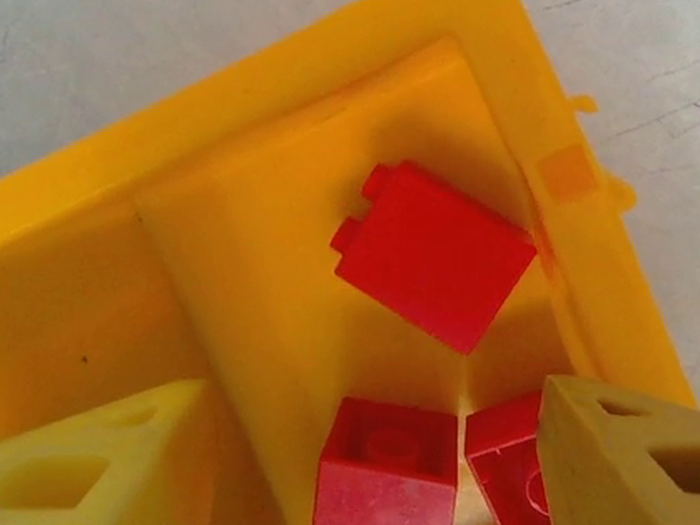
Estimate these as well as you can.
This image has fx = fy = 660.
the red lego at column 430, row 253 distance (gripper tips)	61 millimeters
